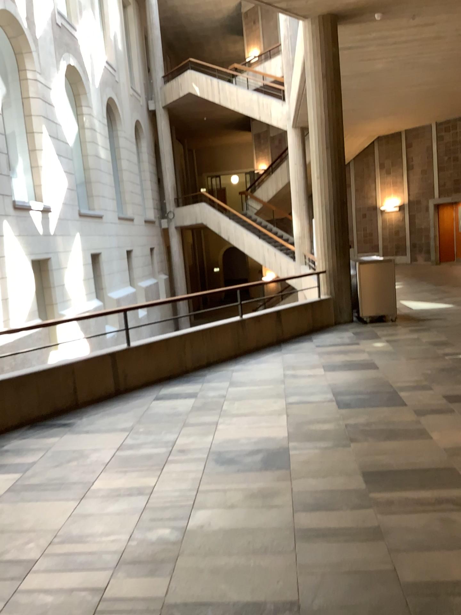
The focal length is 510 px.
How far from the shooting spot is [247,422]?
439 centimetres

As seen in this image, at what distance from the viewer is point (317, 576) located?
2381 mm

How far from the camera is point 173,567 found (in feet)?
8.34

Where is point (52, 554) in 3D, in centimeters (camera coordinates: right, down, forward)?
(-94, 135, 273)

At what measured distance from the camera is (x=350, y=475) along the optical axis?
3299 mm

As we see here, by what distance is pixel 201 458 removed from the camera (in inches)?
147

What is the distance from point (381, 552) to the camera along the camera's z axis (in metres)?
2.52

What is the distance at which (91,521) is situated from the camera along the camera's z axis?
3.03 m

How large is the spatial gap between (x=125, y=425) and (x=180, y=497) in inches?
61.2

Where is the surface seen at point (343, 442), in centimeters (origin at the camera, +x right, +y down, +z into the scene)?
(85, 105, 382)

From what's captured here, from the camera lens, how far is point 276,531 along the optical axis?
2.77m

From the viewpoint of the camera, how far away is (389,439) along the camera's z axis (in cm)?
381

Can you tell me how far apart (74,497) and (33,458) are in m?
0.88

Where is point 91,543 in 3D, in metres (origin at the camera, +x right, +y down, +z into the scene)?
(-0.75, 1.32, 2.80)

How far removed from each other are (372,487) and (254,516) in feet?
2.49
